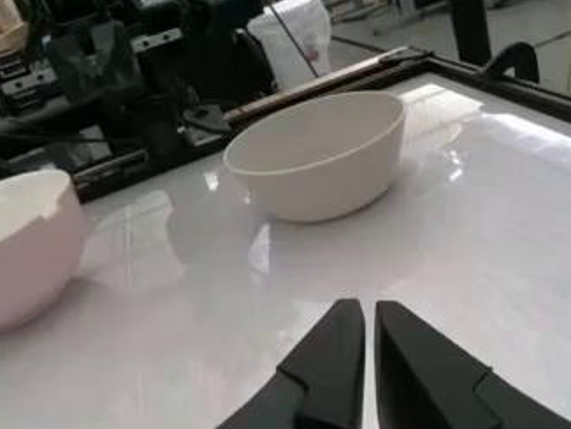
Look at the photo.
Can you tell me whether pixel 526,292 or pixel 332,280 is closer to the camera? pixel 526,292
For this image, determine the depth of pixel 164,130. 72.3 centimeters
What's the camera depth reading for pixel 106,6? 55.6 centimeters
In this picture, how far from the camera is pixel 290,153? 58.8 centimeters
